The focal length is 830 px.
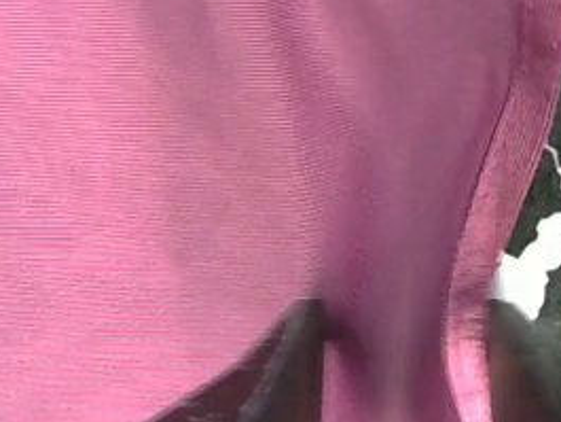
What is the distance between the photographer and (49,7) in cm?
13.7

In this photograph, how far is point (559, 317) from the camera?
14.5cm

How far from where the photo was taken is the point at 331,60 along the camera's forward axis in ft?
0.43

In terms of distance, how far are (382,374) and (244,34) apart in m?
0.07

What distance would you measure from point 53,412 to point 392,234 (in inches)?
3.09

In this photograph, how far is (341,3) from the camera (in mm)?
128

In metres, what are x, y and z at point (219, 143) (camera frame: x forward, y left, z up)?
(0.141, 0.010, 0.011)

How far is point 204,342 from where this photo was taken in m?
0.16

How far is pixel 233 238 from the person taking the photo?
14.7cm

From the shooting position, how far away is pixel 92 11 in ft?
0.45

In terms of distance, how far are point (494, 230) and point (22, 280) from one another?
0.281ft

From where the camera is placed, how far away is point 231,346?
157 mm

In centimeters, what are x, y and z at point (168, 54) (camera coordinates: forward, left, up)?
(13.7, 1.7, 2.5)

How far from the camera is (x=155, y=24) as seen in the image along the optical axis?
0.444 feet

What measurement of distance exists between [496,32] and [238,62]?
41 mm

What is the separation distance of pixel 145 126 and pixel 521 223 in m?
0.07

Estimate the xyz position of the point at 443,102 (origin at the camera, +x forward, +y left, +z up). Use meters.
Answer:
(0.131, -0.026, 0.017)
